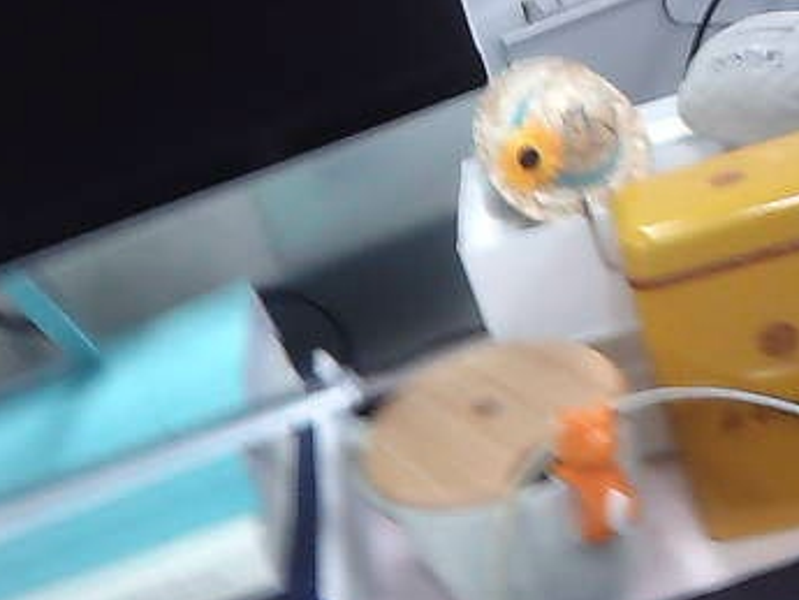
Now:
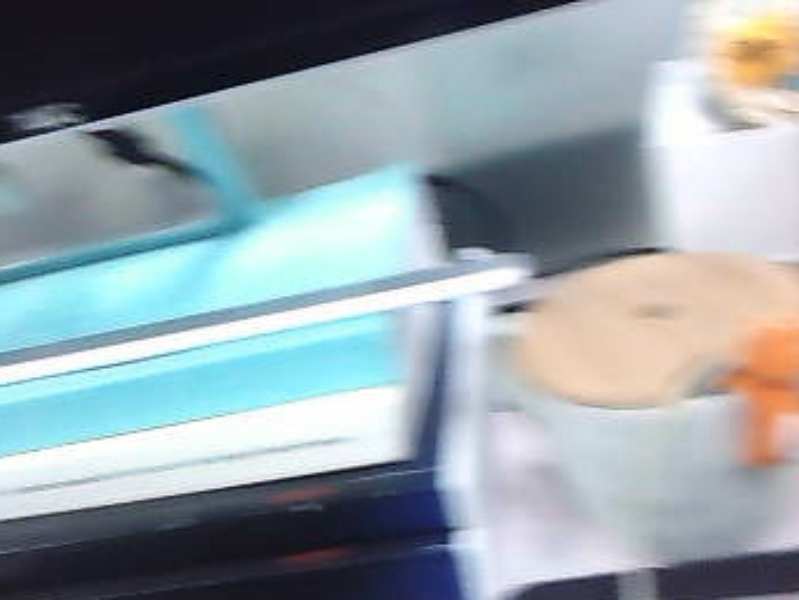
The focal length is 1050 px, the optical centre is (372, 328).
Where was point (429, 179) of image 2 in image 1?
[265, 295]
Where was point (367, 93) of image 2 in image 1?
[198, 220]
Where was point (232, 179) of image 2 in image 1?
[66, 329]
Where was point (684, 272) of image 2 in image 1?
[504, 365]
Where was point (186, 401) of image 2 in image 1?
[58, 565]
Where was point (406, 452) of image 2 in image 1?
[280, 576]
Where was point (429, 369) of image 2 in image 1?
[289, 491]
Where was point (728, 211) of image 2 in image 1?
[537, 301]
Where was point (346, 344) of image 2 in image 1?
[205, 483]
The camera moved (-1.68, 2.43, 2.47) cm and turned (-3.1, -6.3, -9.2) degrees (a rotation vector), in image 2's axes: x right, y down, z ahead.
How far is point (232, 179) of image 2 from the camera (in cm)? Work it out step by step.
Match in image 1: (66, 329)
Lens distortion: small
With the camera's turn undone = (66, 329) rotated by (3.1, 6.3, 9.2) degrees = (195, 234)
Parallax in y = 234 - 179 = 55 px
Pixels from centre = 234 - 328 = -94 px
Depth = (focal length × move down - pixels from centre × move ahead) / parallax = (1050 × 2.43 - (-94) × 2.47) / 55 = (2551.5 - (-232.18)) / 55 = 2783.68 / 55 = 50.6 cm
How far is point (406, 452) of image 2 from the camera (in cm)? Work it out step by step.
Match in image 1: (280, 576)
Lens distortion: small
With the camera's turn undone = (280, 576) rotated by (3.1, 6.3, 9.2) degrees = (362, 507)
Parallax in y = 507 - 452 = 55 px
Pixels from centre = 507 - 328 = 179 px
Depth = (focal length × move down - pixels from centre × move ahead) / parallax = (1050 × 2.43 - 179 × 2.47) / 55 = (2551.5 - 442.13) / 55 = 2109.37 / 55 = 38.4 cm
